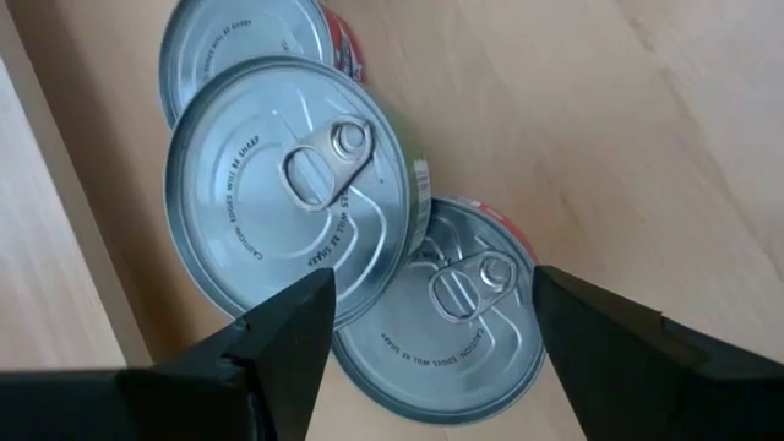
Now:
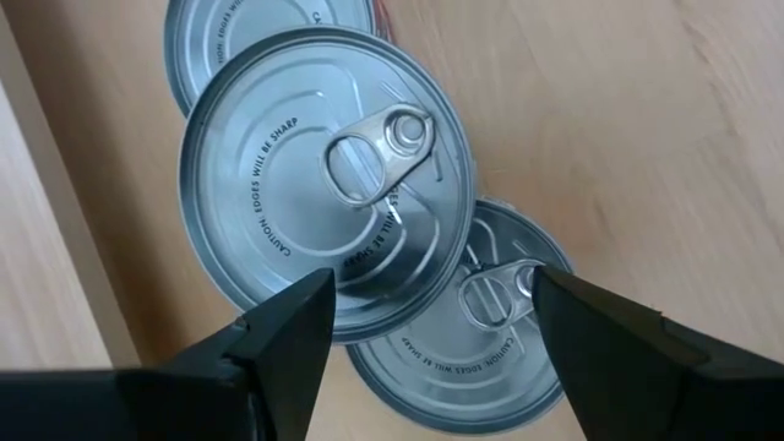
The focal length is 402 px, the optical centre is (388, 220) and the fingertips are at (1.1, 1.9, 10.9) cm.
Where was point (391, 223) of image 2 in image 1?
[345, 223]
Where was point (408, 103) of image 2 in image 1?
[349, 114]
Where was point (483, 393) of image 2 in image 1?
[459, 385]
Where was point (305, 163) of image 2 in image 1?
[268, 175]
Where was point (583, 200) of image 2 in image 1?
[550, 193]
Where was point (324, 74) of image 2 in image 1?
[278, 95]
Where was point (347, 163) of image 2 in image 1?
[303, 172]
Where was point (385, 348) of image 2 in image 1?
[365, 343]
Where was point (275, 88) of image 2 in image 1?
[239, 111]
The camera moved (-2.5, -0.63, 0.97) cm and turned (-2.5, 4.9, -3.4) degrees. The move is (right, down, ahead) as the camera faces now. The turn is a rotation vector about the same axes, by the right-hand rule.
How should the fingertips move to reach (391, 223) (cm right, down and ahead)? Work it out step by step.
Same point in image 1: (345, 223)
Lens distortion: small
Without the rotation = (345, 223) rotated by (2.5, -4.9, 3.4) degrees = (310, 202)
Disparity in x = 310 − 391 = -81 px
Pixels from centre = 310 − 388 = -78 px
Depth = (focal length × move right − pixels from centre × move ahead) / disparity = (402 × (-2.5) − (-78) × 0.97) / (-81) = (-1005 − (-75.66)) / (-81) = -929.34 / (-81) = 11.5 cm
Right of the camera = (x − centre x) × depth / focal length = (391 − 388) × 11.5 / 402 = 0.1 cm
Down from the camera = (y − centre y) × depth / focal length = (223 − 220) × 11.5 / 402 = 0.1 cm
Offset = (right, down, depth) − fingertips = (0.1, 0.1, 11.5) − (1.1, 1.9, 10.9) = (-1.0, -1.8, 0.6) cm
Is that point where the fingertips would close? maybe
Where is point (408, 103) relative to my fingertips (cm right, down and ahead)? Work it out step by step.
Same point in image 1: (349, 114)
Lens distortion: small
Without the rotation = (349, 114) rotated by (2.5, -4.9, 3.4) degrees = (320, 90)
Disparity in x = 320 − 408 = -88 px
Pixels from centre = 320 − 388 = -68 px
Depth = (focal length × move right − pixels from centre × move ahead) / disparity = (402 × (-2.5) − (-68) × 0.97) / (-88) = (-1005 − (-65.96)) / (-88) = -939.04 / (-88) = 10.7 cm
Right of the camera = (x − centre x) × depth / focal length = (408 − 388) × 10.7 / 402 = 0.5 cm
Down from the camera = (y − centre y) × depth / focal length = (103 − 220) × 10.7 / 402 = -3.1 cm
Offset = (right, down, depth) − fingertips = (0.5, -3.1, 10.7) − (1.1, 1.9, 10.9) = (-0.6, -5.0, -0.2) cm
Is that point where the fingertips would close? no
